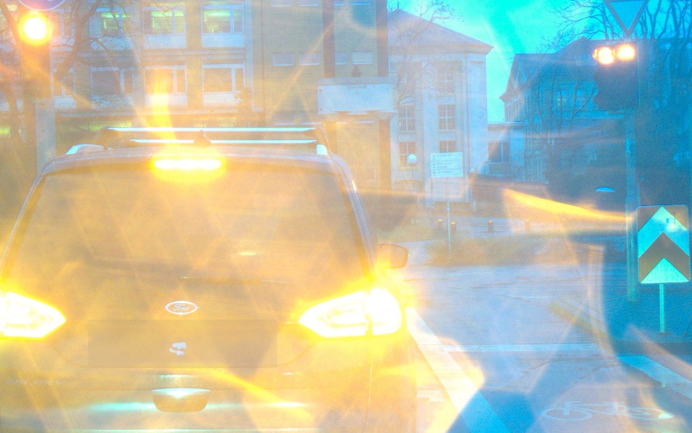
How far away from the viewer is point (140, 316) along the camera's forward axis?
4.71 meters

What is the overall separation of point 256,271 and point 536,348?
27.0ft

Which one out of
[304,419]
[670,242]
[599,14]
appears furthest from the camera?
[599,14]

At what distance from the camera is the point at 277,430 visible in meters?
4.71

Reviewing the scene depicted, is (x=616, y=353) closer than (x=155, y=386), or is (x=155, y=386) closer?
(x=155, y=386)

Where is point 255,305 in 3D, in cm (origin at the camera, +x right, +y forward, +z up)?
(-34, 477, -33)

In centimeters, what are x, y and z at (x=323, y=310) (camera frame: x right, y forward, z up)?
(-9, 480, -35)

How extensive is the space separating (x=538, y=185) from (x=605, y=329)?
5.10 ft

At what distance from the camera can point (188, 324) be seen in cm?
473

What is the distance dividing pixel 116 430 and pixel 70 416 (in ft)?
0.56

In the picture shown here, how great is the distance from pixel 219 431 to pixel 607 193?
850 centimetres

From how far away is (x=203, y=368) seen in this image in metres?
4.72

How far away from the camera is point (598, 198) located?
41.2 feet

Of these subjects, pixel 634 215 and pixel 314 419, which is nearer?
pixel 314 419

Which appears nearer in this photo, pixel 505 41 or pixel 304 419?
pixel 304 419

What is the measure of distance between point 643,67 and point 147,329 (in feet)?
28.5

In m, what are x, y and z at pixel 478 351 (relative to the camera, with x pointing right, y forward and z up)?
(1.31, 12.57, -1.32)

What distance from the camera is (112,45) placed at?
12.7 m

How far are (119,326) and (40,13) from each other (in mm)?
8419

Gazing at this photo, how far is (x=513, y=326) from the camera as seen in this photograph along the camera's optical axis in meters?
12.6

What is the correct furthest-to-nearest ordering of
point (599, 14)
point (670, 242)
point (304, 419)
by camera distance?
point (599, 14) > point (670, 242) > point (304, 419)

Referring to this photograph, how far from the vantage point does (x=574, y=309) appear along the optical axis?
41.1ft

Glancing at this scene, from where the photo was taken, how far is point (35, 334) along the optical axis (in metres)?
4.82
